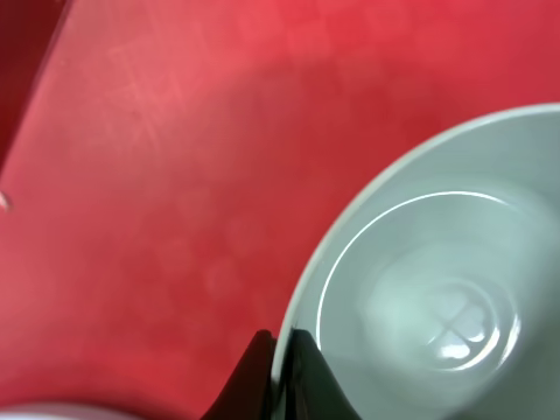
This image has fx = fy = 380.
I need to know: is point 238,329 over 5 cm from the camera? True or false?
true
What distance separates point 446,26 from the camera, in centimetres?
It's roughly 11.6 cm from the lens.
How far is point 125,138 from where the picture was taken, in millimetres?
Approximately 123 mm.
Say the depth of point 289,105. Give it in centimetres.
It's about 12.0 cm away.
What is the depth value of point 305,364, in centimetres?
7.2 cm from the camera.
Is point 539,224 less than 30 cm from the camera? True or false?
true
